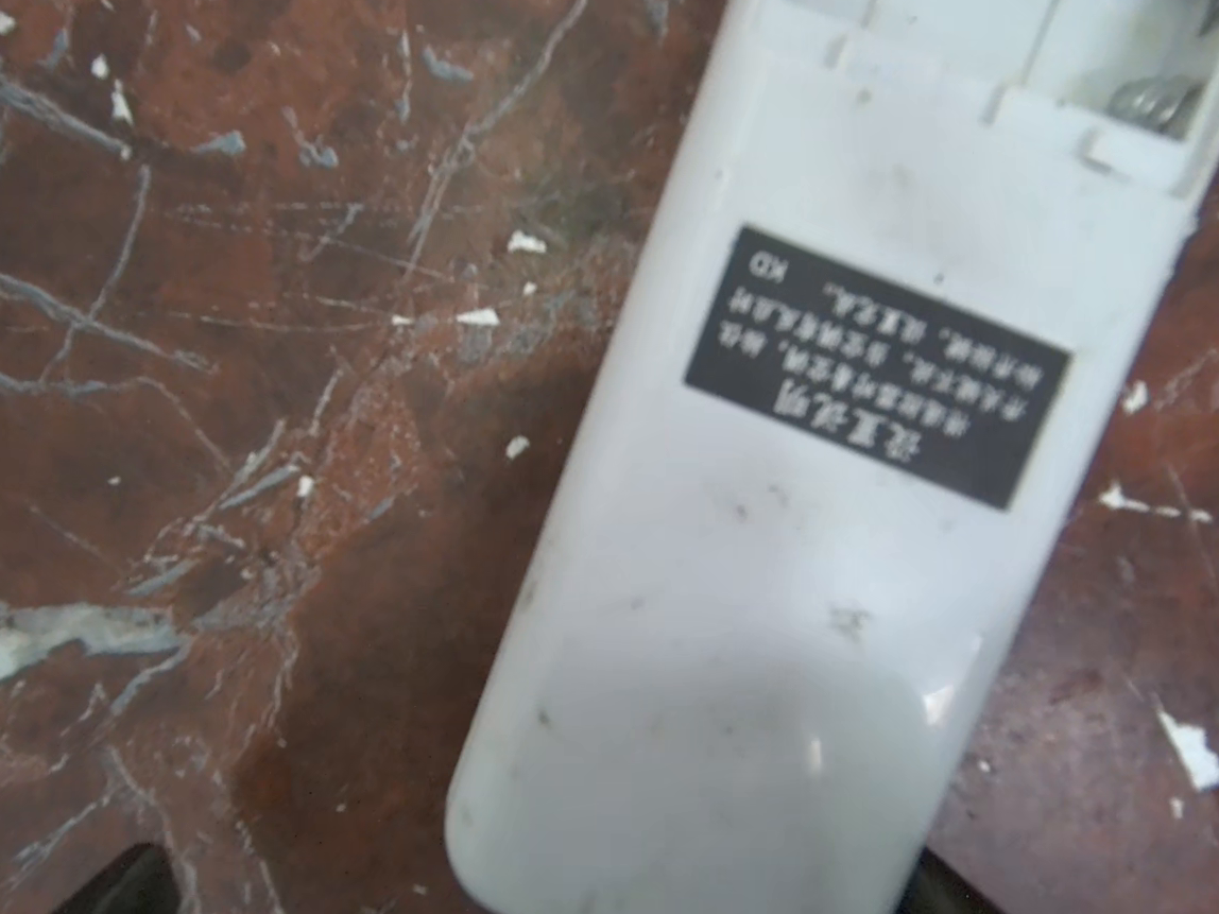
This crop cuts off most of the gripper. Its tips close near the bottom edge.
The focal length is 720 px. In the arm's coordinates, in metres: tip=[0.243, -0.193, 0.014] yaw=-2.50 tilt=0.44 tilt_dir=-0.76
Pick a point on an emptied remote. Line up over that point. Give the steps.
Emptied remote: at (778, 563)
Where the gripper would land: (520, 893)
Error right in the image ≈ 0.030 m
Error up in the image ≈ 0.042 m
Image right, in the arm's axes = (cos(yaw), sin(yaw)) = (cos(-2.50), sin(-2.50)) = (-0.801, -0.598)
Image up, in the arm's axes = (-sin(yaw), cos(yaw)) = (0.598, -0.801)
Move = error right * image right + error up * image up = 0.030 * (-0.801, -0.598) + 0.042 * (0.598, -0.801) = (0.001, -0.052) m
New position = tip + move = (0.243, -0.193) + (0.001, -0.052) = (0.244, -0.245) m
Length of the move = sqrt(0.001^2 + (-0.052)^2) = 0.052 m
Already lined up (within 0.02 m)? 0.052 >= 0.02, so no
